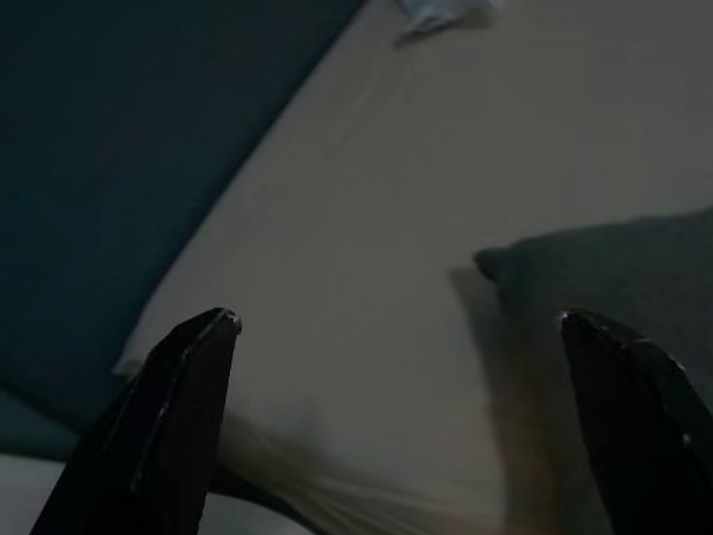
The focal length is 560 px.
The Euclidean distance from the spot at <325, 165> to the pillow at <683, 297> measures 41.8 cm.
The camera sees the pillow at <683, 297> at a depth of 30.7 cm.
Out of the spot at <656, 444> and the spot at <479, 256>, closest to the camera is the spot at <656, 444>.
Measured from the camera, the spot at <479, 419> is 40.8 cm away.
The distance between the lens and the spot at <641, 441> is 8.2 cm.
The 3D distance between the spot at <641, 441> and the spot at <479, 419> comes to 34.1 cm.
